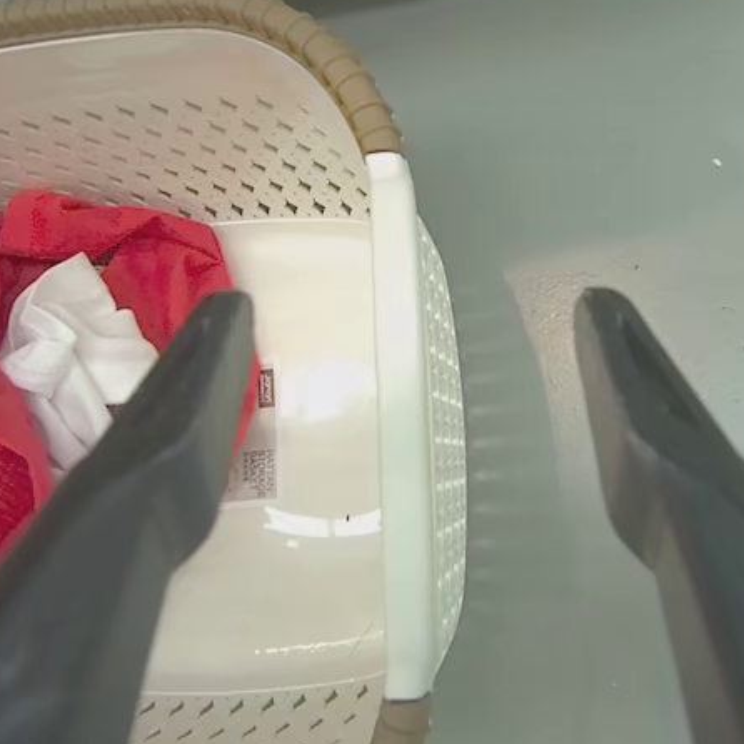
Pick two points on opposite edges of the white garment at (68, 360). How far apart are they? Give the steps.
Physical span ≈ 4.4 cm
Endpoints: (25, 396), (129, 312)
Span in the image = sqrt((129 - 25)^2 + (396 - 312)^2) = 134 px
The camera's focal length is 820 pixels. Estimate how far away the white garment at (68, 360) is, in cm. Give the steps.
Depth = focal length * physical span / span in the image = 820 * 4.4 / 134 = 26.9 cm
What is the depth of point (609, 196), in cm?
31.6
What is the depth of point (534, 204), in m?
0.325
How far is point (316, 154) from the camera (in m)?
0.278
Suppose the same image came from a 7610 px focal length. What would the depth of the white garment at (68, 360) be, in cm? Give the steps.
Depth = focal length * physical span / span in the image = 7610 * 4.4 / 134 = 249.9 cm
